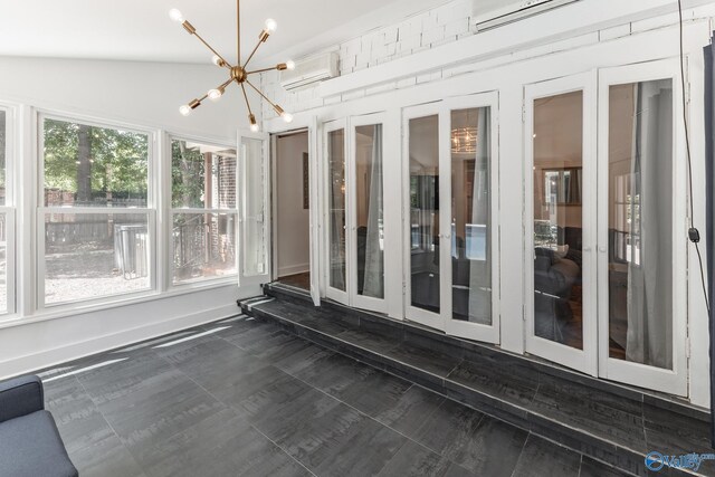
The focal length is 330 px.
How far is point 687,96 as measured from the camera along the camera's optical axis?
6.56 feet

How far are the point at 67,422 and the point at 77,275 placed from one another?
5.21 feet

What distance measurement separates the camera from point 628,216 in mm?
2283

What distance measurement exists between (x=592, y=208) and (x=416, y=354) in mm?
1816

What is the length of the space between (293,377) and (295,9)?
3239 millimetres

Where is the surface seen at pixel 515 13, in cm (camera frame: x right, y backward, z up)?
(120, -249, 170)

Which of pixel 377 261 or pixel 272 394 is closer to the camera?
pixel 272 394

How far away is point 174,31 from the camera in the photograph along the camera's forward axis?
9.35ft

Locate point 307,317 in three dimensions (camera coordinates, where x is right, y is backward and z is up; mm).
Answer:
(-586, -3867, -935)

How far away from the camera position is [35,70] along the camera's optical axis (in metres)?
2.91

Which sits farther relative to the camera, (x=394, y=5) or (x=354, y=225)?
(x=354, y=225)

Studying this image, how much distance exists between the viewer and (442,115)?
2.99 metres

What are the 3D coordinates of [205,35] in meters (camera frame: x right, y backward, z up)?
(-1.44, -3.10, 1.92)

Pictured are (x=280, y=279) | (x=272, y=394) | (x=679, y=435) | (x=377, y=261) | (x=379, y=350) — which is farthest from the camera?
(x=280, y=279)

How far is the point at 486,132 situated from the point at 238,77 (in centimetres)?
202

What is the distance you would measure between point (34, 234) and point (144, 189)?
3.44 feet

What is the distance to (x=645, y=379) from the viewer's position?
7.09 feet

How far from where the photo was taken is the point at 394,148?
3.34 metres

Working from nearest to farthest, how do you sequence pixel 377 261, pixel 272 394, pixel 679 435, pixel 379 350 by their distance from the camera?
1. pixel 679 435
2. pixel 272 394
3. pixel 379 350
4. pixel 377 261

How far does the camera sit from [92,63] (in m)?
3.19

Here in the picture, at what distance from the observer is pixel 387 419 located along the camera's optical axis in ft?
7.49

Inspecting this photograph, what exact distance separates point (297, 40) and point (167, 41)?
1319 millimetres
